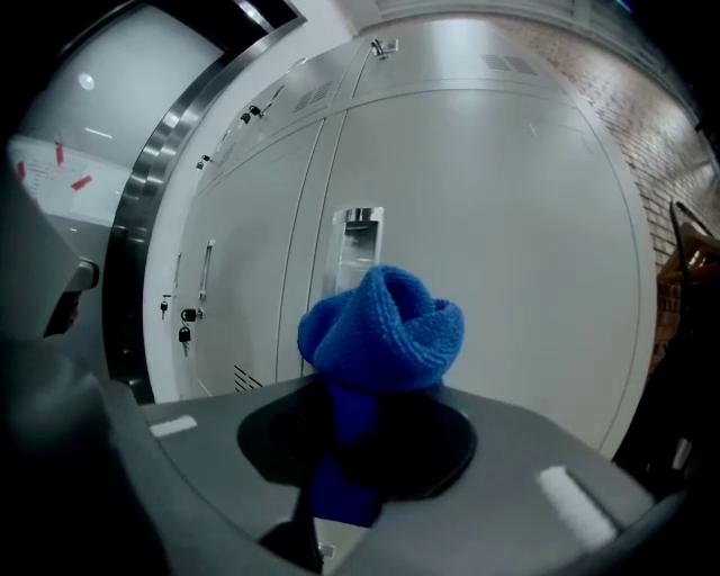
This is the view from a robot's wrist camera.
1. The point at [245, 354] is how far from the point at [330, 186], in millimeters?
About 198 mm.
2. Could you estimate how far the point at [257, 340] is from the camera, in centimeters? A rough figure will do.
Close to 16 cm.
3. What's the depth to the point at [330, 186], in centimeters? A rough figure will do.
14 cm or so.
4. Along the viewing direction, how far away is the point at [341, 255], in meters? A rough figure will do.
0.12 m, roughly.
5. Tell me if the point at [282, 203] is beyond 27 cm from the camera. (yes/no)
No
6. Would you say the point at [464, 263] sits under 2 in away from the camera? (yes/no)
No
